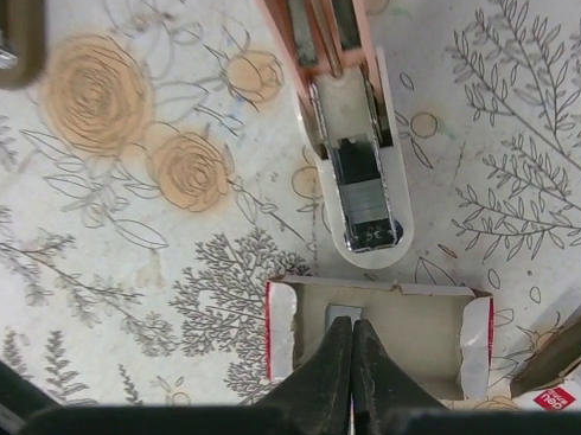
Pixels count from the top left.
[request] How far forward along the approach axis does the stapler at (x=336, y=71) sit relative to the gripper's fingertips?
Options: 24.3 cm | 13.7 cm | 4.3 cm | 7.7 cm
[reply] 4.3 cm
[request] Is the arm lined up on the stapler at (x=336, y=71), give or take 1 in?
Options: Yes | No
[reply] No
